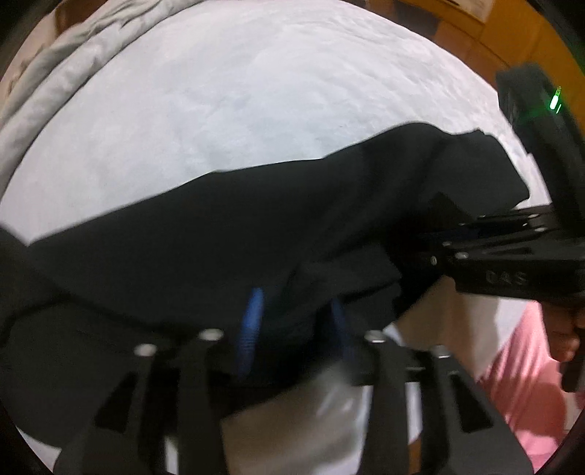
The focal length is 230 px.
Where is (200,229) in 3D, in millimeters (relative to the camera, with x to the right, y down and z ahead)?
(-64, -9, 150)

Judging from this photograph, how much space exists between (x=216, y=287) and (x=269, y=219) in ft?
0.19

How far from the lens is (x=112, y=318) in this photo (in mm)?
128

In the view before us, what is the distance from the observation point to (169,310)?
0.433 feet

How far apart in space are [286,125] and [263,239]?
16.5cm

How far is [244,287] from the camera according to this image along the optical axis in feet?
0.47

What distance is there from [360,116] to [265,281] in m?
0.25

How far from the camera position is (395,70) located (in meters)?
0.31

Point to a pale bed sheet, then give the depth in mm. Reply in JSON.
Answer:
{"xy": [255, 91], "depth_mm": 270}

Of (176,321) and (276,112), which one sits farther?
(276,112)

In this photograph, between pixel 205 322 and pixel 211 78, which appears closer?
pixel 205 322

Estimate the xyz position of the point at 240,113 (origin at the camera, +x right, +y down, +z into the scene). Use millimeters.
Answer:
(-65, -165, 249)

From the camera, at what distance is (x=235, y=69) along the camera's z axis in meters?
0.30

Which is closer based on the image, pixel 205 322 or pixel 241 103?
pixel 205 322

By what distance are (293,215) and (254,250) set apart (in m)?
0.04

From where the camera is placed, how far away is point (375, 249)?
0.493 feet

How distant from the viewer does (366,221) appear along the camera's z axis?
14.7 cm

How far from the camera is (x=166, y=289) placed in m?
0.14
